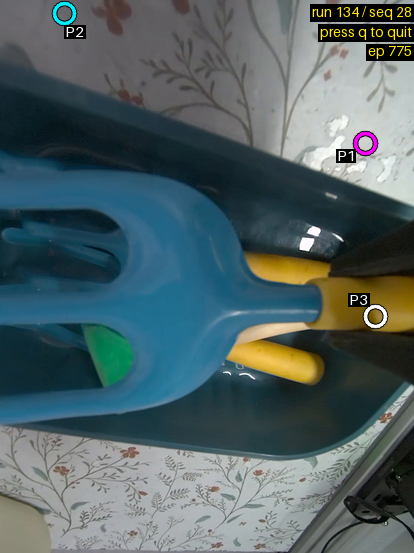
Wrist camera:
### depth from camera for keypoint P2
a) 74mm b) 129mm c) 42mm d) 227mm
b) 129mm

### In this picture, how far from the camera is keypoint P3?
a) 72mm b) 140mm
a) 72mm

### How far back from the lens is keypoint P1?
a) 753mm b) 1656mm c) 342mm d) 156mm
d) 156mm

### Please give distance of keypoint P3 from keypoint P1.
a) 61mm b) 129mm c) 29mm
b) 129mm

